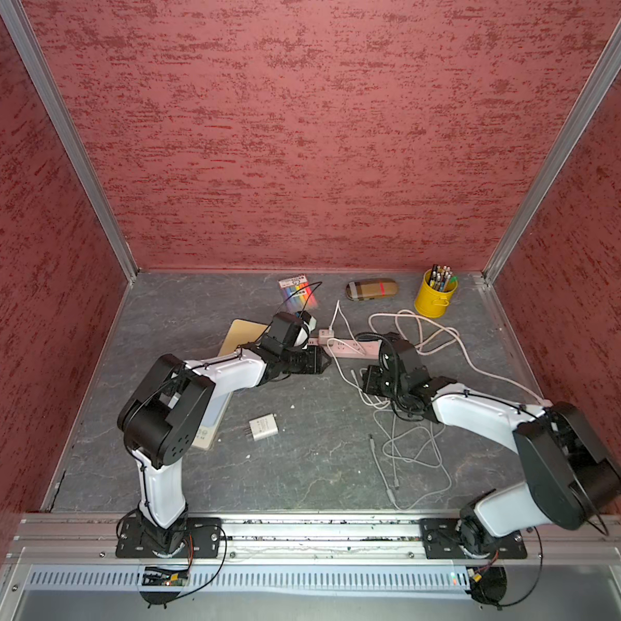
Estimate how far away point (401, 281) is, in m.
1.22
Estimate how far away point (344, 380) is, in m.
0.99
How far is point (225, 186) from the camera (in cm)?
101.7
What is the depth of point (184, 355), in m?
1.03
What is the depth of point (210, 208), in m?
1.08
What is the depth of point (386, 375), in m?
0.82
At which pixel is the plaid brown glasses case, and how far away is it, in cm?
(355, 290), 114.4 cm
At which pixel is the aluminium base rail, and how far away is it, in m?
(74, 570), 0.993 m
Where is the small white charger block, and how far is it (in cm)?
(264, 426), 88.2 cm
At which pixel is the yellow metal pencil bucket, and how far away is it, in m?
(430, 302), 1.070 m
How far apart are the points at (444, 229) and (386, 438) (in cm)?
63.9
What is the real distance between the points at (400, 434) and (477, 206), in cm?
67.7
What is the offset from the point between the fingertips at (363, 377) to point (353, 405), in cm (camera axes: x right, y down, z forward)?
-2.3, 7.4, 1.1
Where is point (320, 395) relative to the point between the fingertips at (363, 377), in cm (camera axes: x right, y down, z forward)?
-10.6, 5.1, 2.6
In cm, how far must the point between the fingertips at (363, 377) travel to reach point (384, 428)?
12.9
